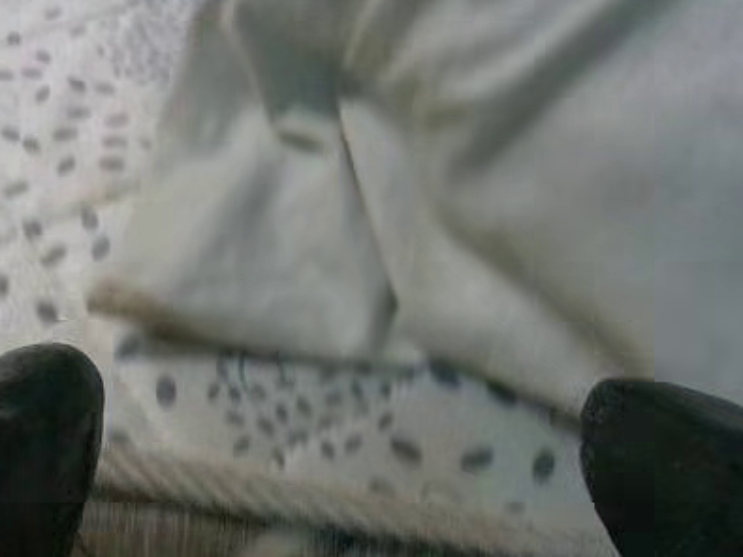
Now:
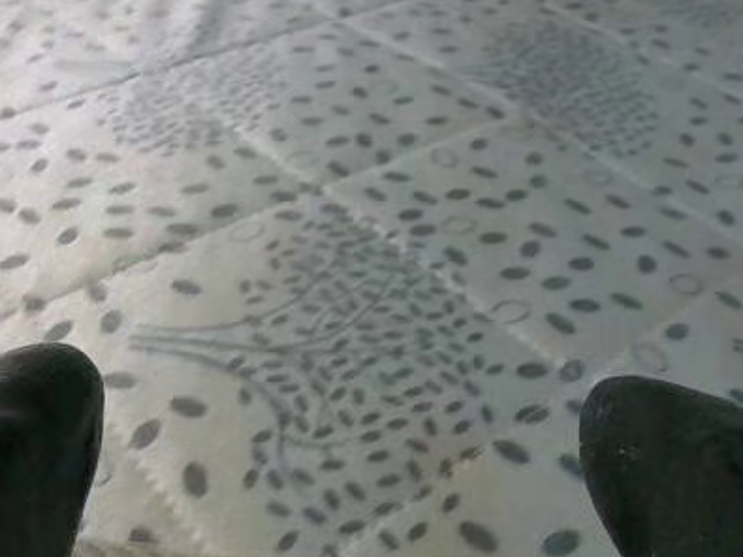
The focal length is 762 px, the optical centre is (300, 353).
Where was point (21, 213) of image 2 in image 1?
[24, 141]
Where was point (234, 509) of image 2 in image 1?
[197, 416]
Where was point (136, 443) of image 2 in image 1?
[118, 358]
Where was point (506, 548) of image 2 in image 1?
[428, 460]
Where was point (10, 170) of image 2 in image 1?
[15, 98]
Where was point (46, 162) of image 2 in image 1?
[48, 91]
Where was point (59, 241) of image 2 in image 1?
[58, 170]
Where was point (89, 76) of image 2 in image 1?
[92, 2]
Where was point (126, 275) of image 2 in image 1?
[118, 205]
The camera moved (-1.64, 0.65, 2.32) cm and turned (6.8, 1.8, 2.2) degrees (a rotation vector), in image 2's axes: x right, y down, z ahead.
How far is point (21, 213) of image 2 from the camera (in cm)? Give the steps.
In image 1: (24, 141)
Lens distortion: small
Without the rotation = (24, 141) rotated by (-6.8, -1.8, -2.2) degrees = (-2, 245)
Parallax in y = 245 - 213 = 32 px
Pixels from centre = 245 - 353 = -108 px
Depth = (focal length * move down - pixels from centre * move ahead) / parallax = (762 * 0.65 - (-108) * 2.32) / 32 = (495.3 - (-250.56)) / 32 = 745.86 / 32 = 23.3 cm
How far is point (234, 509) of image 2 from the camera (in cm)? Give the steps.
In image 1: (197, 416)
Lens distortion: small
Without the rotation = (197, 416) rotated by (-6.8, -1.8, -2.2) degrees = (175, 513)
Parallax in x = 175 - 234 = -59 px
Pixels from centre = 175 - 300 = -125 px
Depth = (focal length * move right - pixels from centre * move ahead) / parallax = (762 * (-1.64) - (-125) * 2.32) / (-59) = (-1249.68 - (-290)) / (-59) = -959.68 / (-59) = 16.3 cm
